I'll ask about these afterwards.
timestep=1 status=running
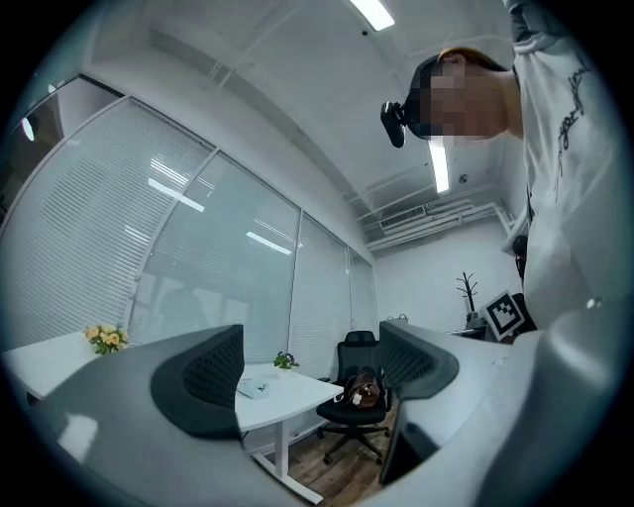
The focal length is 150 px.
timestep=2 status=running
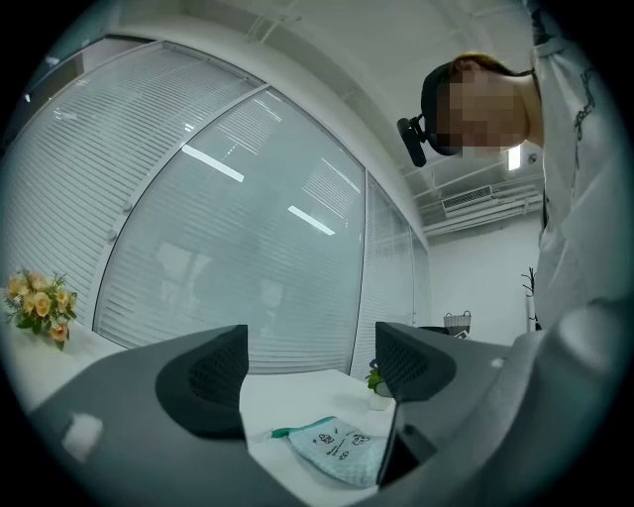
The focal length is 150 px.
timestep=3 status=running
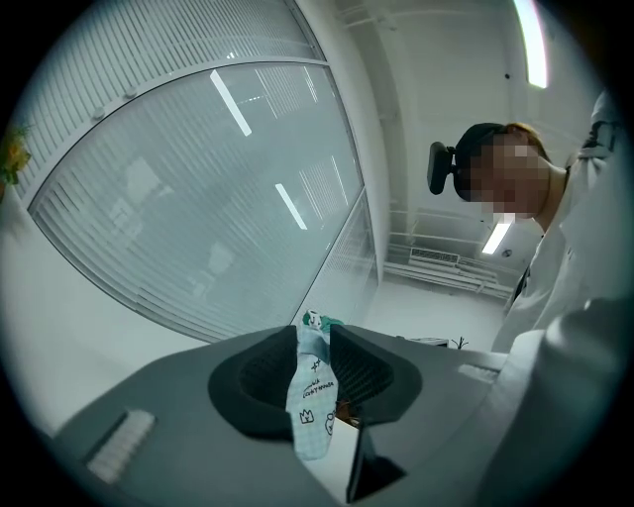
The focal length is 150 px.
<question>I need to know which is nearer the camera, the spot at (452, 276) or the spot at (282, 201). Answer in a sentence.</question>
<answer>The spot at (282, 201) is closer.</answer>
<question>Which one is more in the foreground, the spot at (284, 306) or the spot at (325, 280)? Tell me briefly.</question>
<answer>The spot at (284, 306), by the look of it.</answer>
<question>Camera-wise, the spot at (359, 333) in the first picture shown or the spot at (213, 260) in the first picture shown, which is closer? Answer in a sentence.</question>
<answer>I'd say the spot at (213, 260) in the first picture shown.</answer>
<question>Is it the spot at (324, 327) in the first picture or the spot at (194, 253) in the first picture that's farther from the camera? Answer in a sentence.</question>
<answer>It's the spot at (324, 327) in the first picture.</answer>
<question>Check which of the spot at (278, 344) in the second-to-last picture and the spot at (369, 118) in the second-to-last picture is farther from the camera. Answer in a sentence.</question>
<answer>The spot at (369, 118) in the second-to-last picture is more distant.</answer>
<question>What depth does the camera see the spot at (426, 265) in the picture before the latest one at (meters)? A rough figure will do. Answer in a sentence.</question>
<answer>Its depth is about 2.2 meters.</answer>
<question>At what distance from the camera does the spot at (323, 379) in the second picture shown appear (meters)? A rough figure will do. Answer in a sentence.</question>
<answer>The depth is 0.5 meters.</answer>
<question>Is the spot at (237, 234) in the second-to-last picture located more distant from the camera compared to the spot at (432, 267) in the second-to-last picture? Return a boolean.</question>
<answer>False</answer>
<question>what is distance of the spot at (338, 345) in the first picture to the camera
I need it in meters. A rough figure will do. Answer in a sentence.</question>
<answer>The spot at (338, 345) in the first picture sits about 1.5 meters away.</answer>
